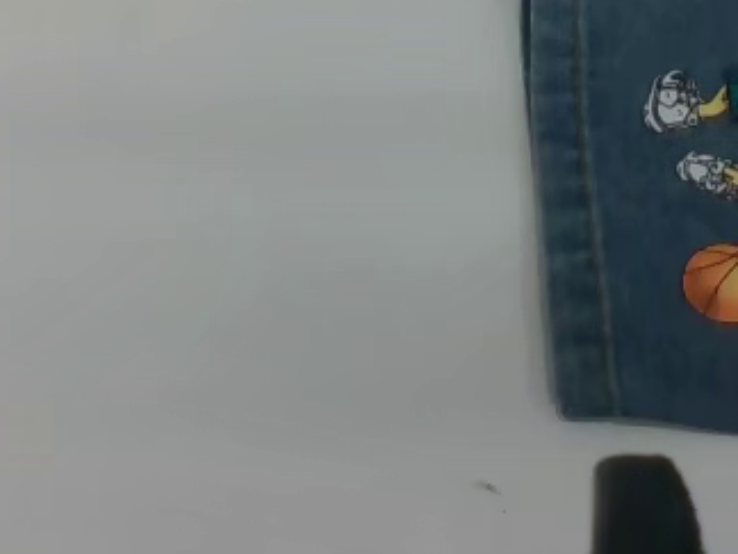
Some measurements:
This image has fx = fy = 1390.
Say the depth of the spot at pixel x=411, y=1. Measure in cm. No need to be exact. Maybe 52 cm.
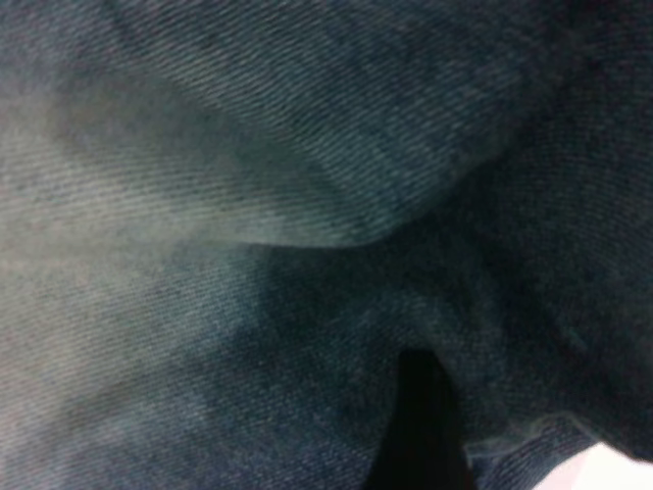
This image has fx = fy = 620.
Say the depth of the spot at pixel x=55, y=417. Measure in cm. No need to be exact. Maybe 13 cm.
